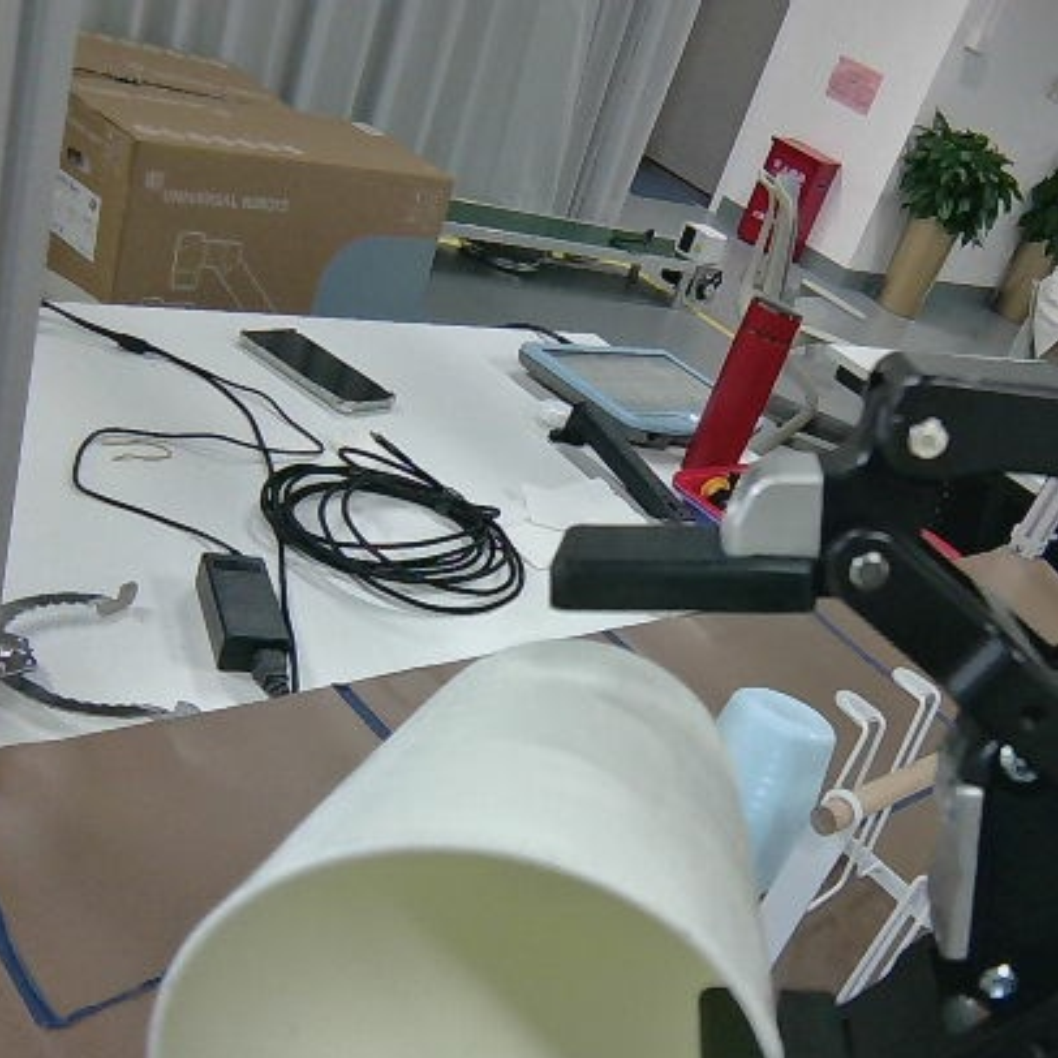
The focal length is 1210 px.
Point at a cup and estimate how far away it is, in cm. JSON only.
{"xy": [452, 983], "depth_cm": 19.2}
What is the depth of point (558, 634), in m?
1.04
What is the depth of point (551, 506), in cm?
122.7
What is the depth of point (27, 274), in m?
0.45
